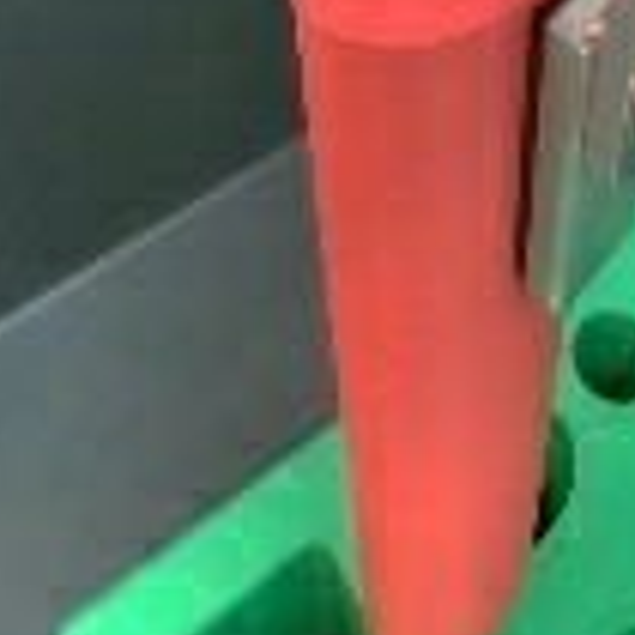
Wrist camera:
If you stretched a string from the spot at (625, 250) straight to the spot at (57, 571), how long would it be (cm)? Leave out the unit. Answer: 20.1
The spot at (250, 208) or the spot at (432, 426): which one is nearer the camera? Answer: spot at (432, 426)
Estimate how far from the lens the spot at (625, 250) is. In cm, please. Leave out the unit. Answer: 29.9
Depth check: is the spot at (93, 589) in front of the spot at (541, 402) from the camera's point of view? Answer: No
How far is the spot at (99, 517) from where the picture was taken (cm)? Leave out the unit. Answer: 32.4
